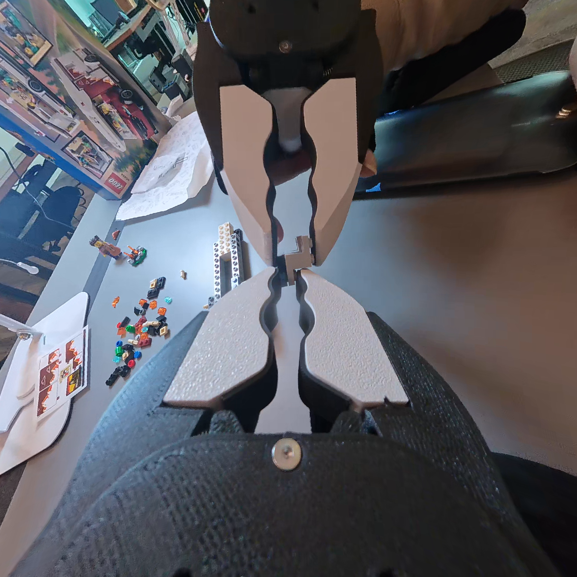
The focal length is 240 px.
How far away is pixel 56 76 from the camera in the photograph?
0.404 m

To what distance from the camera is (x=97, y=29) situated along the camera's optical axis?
3.372m

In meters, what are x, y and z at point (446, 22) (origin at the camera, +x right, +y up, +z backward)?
(0.126, 0.212, -0.193)

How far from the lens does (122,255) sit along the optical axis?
402 millimetres

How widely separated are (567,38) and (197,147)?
1.676 metres

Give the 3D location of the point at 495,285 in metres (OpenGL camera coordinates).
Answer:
(0.141, 0.002, -0.165)

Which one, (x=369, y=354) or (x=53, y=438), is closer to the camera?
(x=369, y=354)

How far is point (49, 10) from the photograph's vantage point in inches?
15.13

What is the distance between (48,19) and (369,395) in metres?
0.689

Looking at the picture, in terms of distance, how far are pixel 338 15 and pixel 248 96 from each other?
0.181ft

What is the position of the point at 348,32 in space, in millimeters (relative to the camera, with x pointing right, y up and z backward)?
(29, 121, -115)

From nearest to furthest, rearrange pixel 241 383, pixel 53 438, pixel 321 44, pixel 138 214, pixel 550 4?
pixel 241 383 < pixel 321 44 < pixel 53 438 < pixel 138 214 < pixel 550 4

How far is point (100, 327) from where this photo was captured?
1.114 feet

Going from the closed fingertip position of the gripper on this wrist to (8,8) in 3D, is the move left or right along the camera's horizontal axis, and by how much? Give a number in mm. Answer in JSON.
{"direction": "left", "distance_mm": 408}

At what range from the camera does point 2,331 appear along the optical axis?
2281mm

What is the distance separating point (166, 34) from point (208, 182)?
4199mm

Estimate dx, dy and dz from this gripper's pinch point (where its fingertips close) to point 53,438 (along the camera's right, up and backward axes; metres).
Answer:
(-0.267, -0.179, -0.130)

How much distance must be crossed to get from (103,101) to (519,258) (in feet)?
2.213

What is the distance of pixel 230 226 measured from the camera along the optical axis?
0.970 feet

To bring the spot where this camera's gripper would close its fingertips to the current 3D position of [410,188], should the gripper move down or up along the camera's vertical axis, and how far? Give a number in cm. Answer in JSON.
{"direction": "up", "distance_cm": 8.4}

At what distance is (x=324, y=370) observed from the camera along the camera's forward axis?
0.237ft

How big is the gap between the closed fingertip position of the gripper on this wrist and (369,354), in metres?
0.078

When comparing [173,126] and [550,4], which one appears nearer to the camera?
[173,126]

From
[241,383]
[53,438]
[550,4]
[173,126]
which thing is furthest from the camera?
[550,4]

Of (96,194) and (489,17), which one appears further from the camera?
(96,194)

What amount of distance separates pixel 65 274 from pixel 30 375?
20.7cm

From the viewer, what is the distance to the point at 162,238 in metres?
0.374
